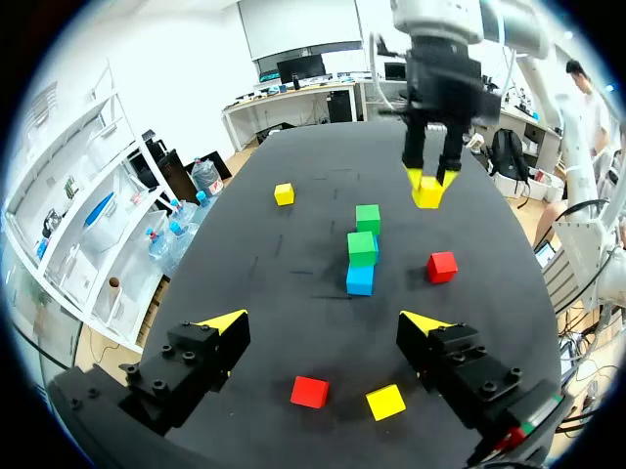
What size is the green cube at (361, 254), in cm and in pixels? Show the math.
Physical size ≈ 3.9 cm
Edges: (360, 233), (363, 266)
Apparent size = sqrt((363 - 360)^2 + (266 - 233)^2) = 33 px
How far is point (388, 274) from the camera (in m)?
0.26
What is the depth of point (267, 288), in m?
0.28
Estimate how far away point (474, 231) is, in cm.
28.0
